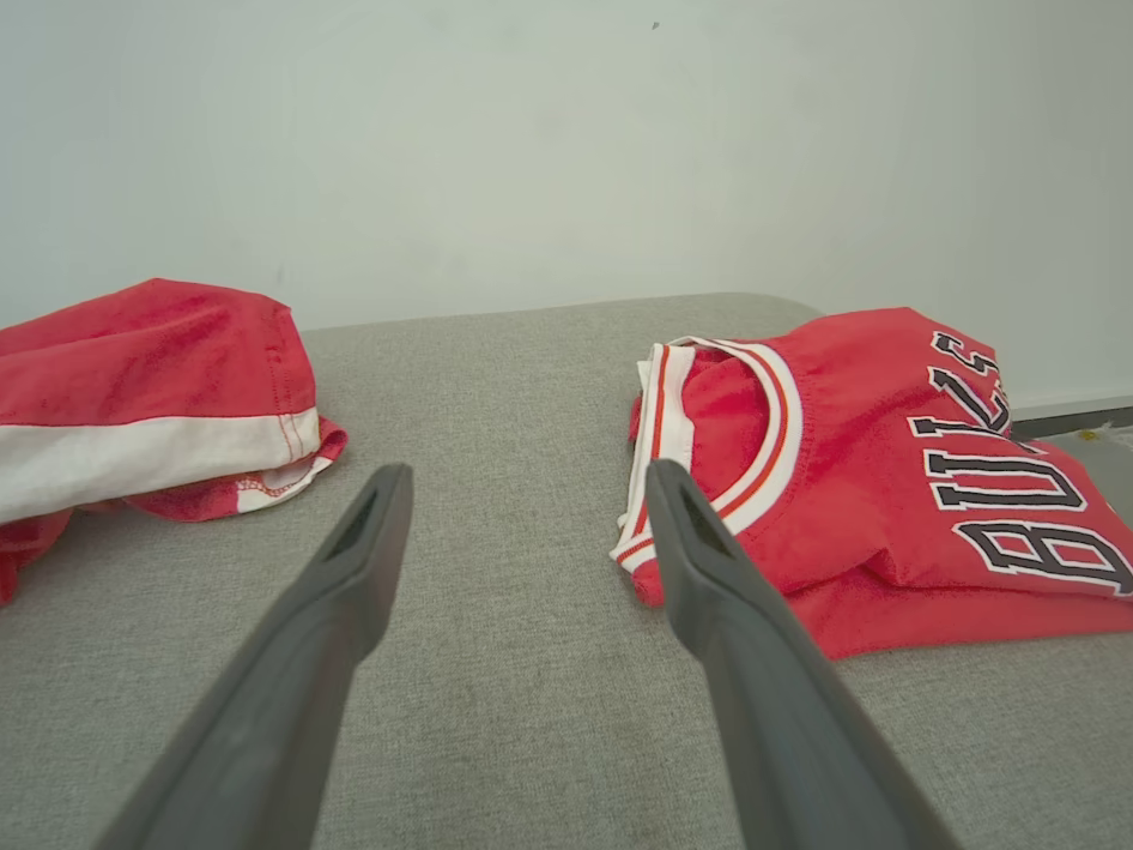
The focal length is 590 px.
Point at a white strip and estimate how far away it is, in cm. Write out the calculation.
Position in the image: (24, 470)
Edge pixels: (37, 427), (55, 511)
Size in the image = √((55 - 37)² + (511 - 427)²) = 86 px
Real size ≈ 3.1 cm
Depth = focal length · real size / size in the image = 590 · 3.1 / 86 = 21.3 cm
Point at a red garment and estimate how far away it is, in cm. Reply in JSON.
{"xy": [934, 534], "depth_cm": 22.8}
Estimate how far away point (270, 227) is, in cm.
56.8
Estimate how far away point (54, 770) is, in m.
0.178
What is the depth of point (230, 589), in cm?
23.0
